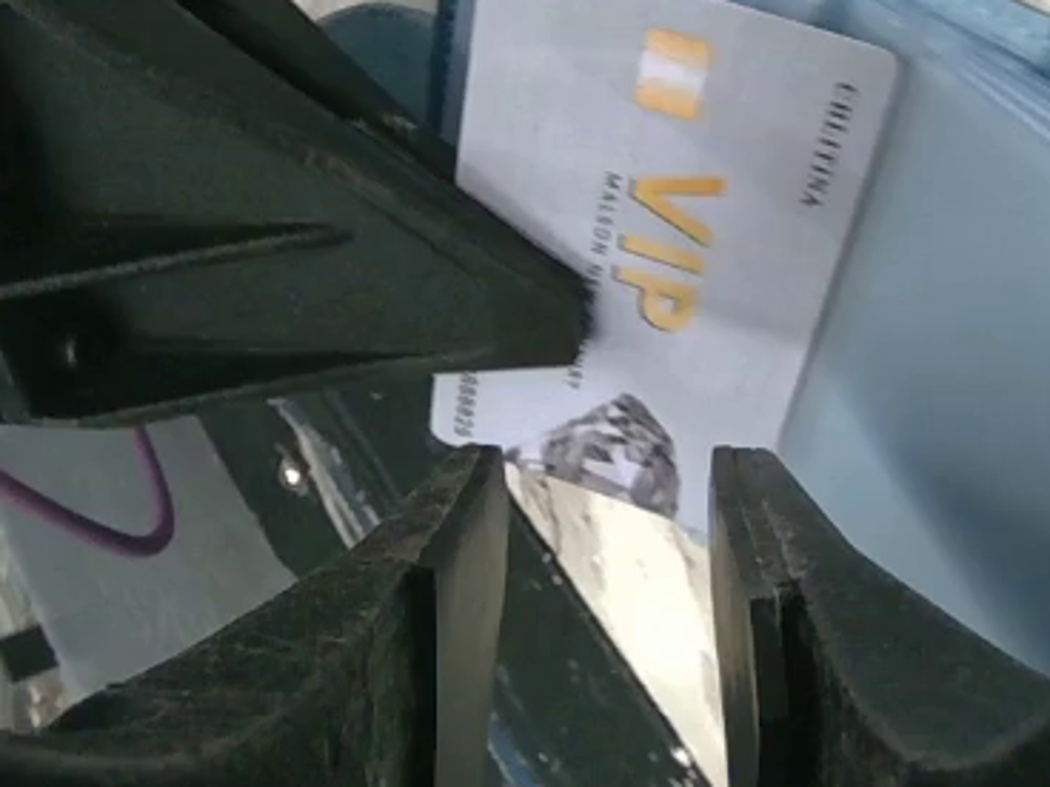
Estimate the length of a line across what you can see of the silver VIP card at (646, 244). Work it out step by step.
True size ≈ 5.2 cm
Edges: (473, 192), (825, 298)
Apparent size = sqrt((825 - 473)^2 + (298 - 192)^2) = 368 px
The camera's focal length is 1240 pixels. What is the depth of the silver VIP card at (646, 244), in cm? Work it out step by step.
Distance from the camera = focal length * true size / apparent size = 1240 * 5.2 / 368 = 17.5 cm
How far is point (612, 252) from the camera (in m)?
0.17
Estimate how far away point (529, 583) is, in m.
0.27
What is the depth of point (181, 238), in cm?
16.9
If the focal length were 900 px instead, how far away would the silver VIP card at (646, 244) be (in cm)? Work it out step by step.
Distance from the camera = focal length * true size / apparent size = 900 * 5.2 / 368 = 12.7 cm
